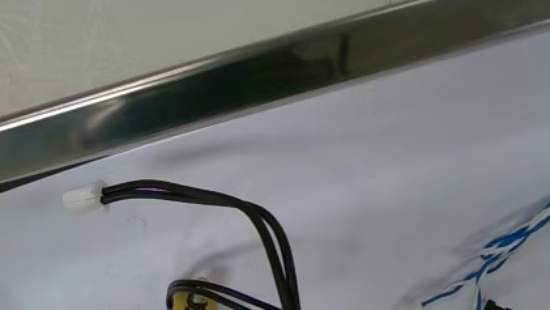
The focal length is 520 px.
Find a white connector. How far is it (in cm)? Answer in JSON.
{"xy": [81, 199], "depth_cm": 14.0}
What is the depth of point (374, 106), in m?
0.141
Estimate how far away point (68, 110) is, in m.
0.103
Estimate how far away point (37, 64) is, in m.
0.127
